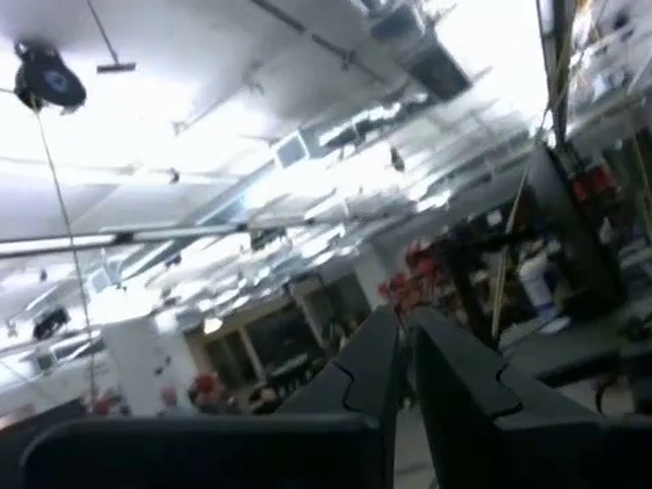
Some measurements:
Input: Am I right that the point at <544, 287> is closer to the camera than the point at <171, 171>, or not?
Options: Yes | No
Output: Yes
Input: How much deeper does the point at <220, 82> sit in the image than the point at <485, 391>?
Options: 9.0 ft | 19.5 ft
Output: 9.0 ft
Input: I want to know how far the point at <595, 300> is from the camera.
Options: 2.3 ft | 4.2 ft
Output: 4.2 ft
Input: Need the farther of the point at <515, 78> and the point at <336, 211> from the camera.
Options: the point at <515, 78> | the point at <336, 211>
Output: the point at <336, 211>
